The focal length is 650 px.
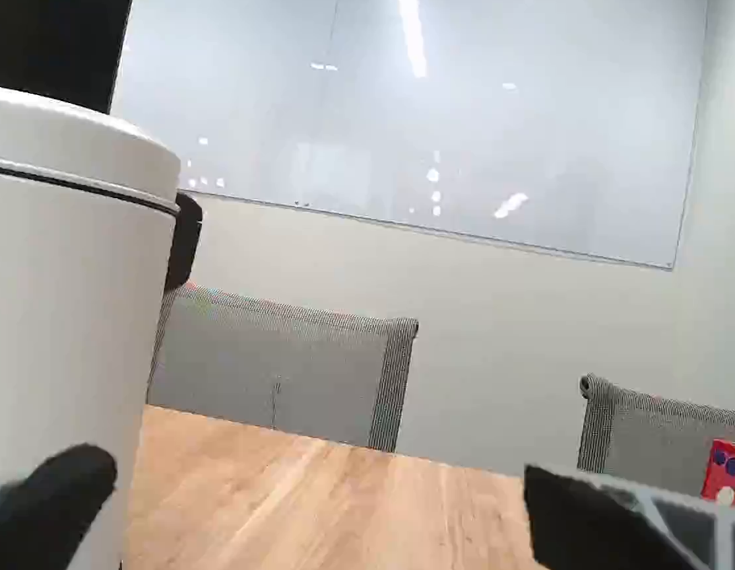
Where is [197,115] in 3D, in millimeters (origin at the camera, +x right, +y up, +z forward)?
(-717, 731, 2681)

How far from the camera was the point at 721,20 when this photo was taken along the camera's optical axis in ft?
7.73

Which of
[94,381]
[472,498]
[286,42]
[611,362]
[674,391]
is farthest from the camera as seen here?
[286,42]

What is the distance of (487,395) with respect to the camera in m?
2.53

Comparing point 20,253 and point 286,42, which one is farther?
point 286,42

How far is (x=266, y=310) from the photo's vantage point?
3.353 feet

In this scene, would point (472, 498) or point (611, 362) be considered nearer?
point (472, 498)

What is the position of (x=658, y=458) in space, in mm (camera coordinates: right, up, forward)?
(411, -242, 893)

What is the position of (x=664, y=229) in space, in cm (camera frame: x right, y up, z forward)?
(115.4, 21.7, 248.9)

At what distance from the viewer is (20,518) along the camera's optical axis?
3.12 inches

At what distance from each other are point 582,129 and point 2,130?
255.4 cm

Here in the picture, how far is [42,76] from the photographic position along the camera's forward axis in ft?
1.60

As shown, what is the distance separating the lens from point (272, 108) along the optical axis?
265.4 centimetres

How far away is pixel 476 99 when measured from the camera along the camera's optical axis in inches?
101.46

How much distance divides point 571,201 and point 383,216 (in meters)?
0.73

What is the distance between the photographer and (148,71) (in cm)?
271.3

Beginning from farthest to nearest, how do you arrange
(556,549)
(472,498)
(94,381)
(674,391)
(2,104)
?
(674,391), (472,498), (94,381), (2,104), (556,549)

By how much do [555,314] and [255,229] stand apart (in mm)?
1250

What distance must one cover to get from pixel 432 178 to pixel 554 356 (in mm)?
847

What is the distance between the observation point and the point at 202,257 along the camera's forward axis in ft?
8.73

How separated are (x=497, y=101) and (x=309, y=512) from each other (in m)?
2.28

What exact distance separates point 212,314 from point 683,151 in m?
2.16

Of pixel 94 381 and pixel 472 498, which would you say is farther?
pixel 472 498
